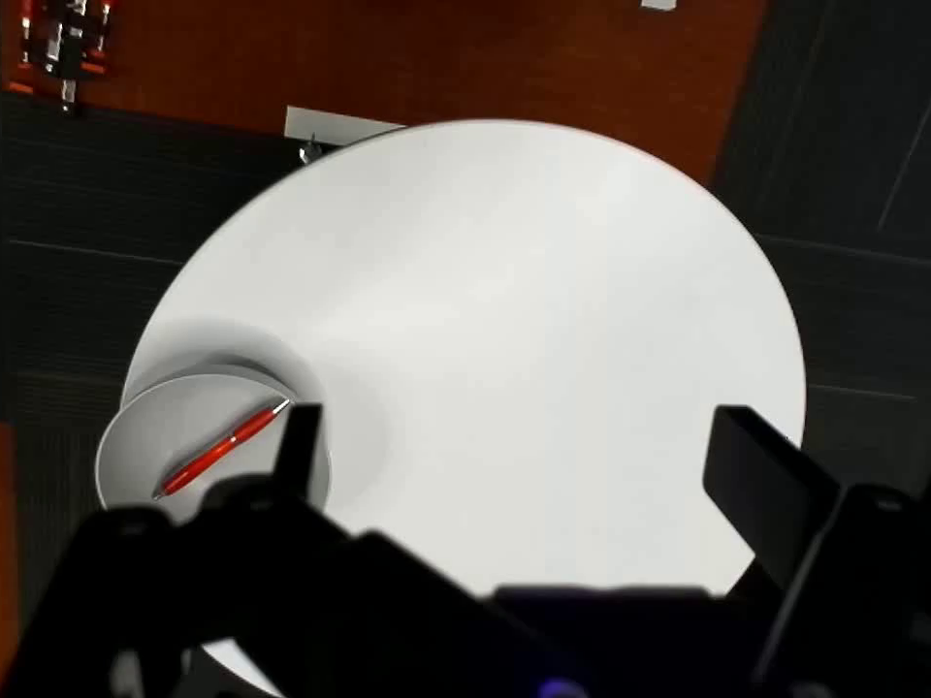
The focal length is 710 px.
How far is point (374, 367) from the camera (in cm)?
58.4
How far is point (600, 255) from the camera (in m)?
0.56
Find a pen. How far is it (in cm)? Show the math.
Position in the image: (222, 450)
Endpoints: (152, 497), (288, 400)
Span in the image = sqrt((288 - 152)^2 + (497 - 400)^2) = 167 px
Actual span ≈ 13.6 cm
Distance = focal length * actual span / span in the image = 710 * 13.6 / 167 = 57.8 cm
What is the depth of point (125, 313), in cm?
131.2
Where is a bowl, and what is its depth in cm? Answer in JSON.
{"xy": [137, 442], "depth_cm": 54.5}
